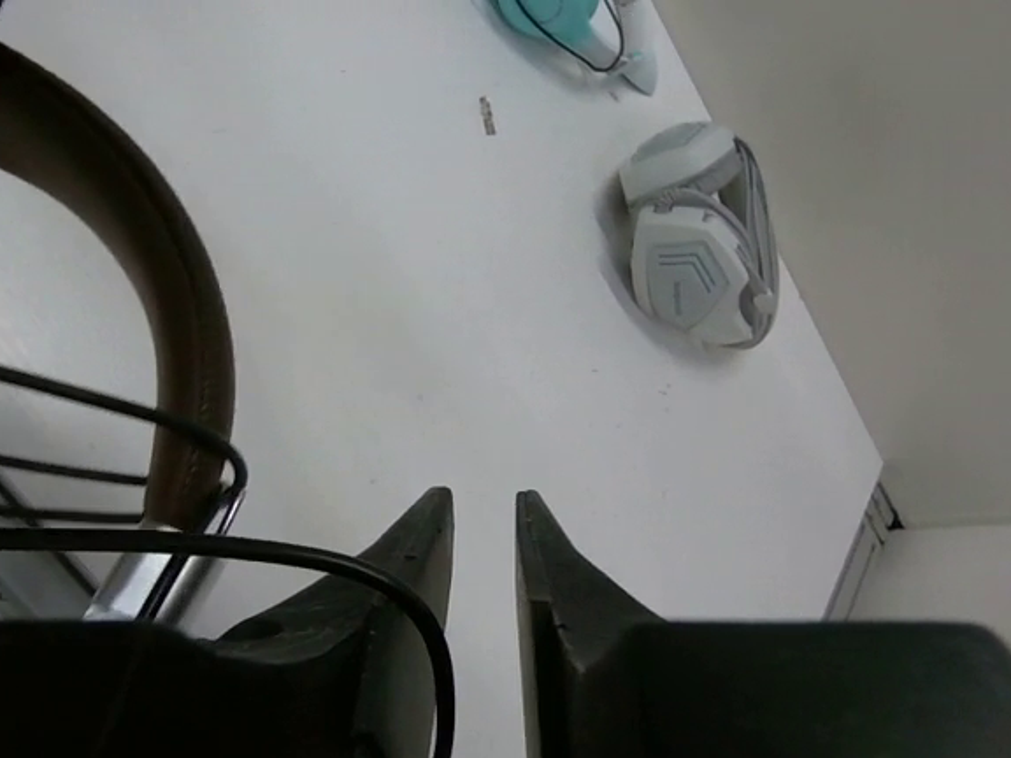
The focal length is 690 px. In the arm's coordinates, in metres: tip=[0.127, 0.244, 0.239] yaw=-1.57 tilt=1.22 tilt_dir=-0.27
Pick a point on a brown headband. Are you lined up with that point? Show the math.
Brown headband: at (11, 114)
Where the gripper would land if lowered vertically: (212, 556)
Offset right in the image ≈ -0.095 m
Offset up in the image ≈ 0.069 m
Image right, in the arm's axes = (cos(yaw), sin(yaw)) = (cos(-1.57), sin(-1.57)) = (0.001, -1.000)
Image up, in the arm's axes = (-sin(yaw), cos(yaw)) = (1.000, 0.001)
Move = offset right · image right + offset up · image up = -0.095 · (0.001, -1.000) + 0.069 · (1.000, 0.001) = (0.069, 0.095) m
Goal = tip + move = (0.127, 0.244) + (0.069, 0.095) = (0.196, 0.339) m
Distance to move = √(0.069² + 0.095²) = 0.117 m
Lined up (within 0.02 m)? 0.117 ≥ 0.02, so no
